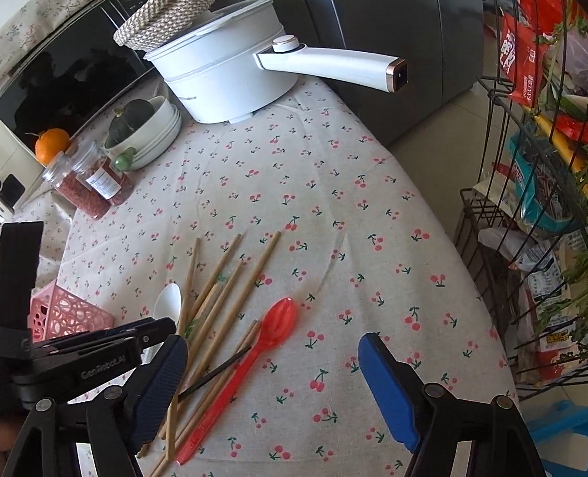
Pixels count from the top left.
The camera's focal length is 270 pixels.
From the viewpoint of this photo, point <219, 142> is 39.5 cm away.
From the lens, point <105, 133> is about 51.1 cm away.
Subtracting the depth of point <361, 398> from that of point <69, 236> gives 25.4 cm.
Point <444, 345> sits 16.5 cm from the camera.
From where the picture was taken, point <45, 226> is about 47.9 cm away.
In this image, the depth of point <287, 245> is roughly 25.7 cm.
